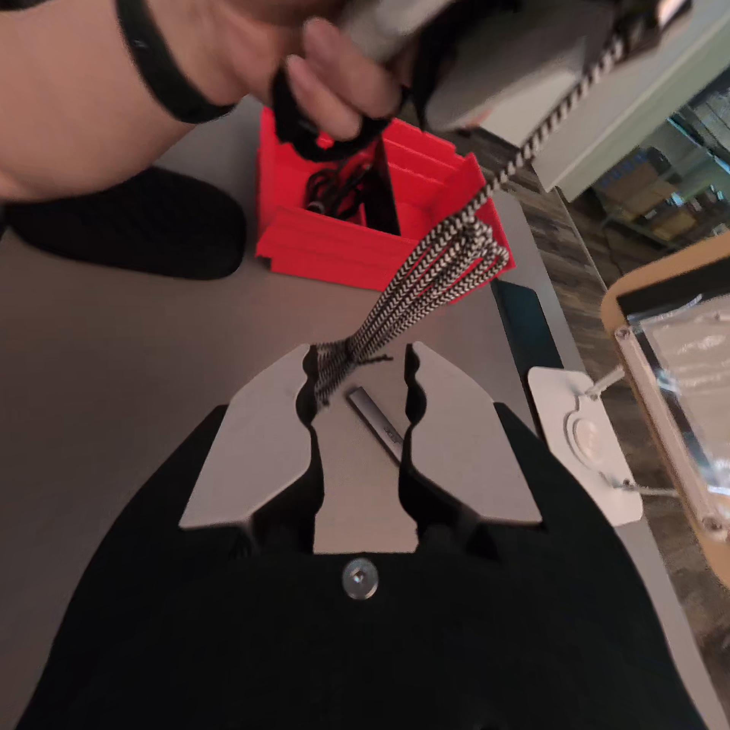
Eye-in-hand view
Prompt: 20 cm — is the spot at pixel <136, 439> closer than that to the camera? Answer yes or no.
Response: No.

Prompt: I'm trying to tell which is farther from the camera, the spot at pixel <687, 370> or the spot at pixel <196, 151>. Tell me briefly.
Response: the spot at pixel <196, 151>

Prompt: Tell me the distance from the viewpoint to the spot at pixel <67, 391>. Answer in a sentence.
Response: I'd estimate 23.1 cm.

Prompt: How far apart are the spot at pixel <67, 391> and the spot at pixel <687, 370> in real space, point to point? Tell me briefly.
Response: approx 55.8 cm

Prompt: Let me know the depth of the spot at pixel <616, 33>. Tell me briefly.
Response: Roughly 7.5 cm.

Prompt: In this picture, how far from the camera is the spot at pixel <211, 27>? Answer in a sentence.
Response: The spot at pixel <211, 27> sits about 14.0 cm away.

Prompt: What's the distance from my viewpoint to the spot at pixel <389, 106>? Tell me briefly.
Response: Estimated at 14.5 cm.

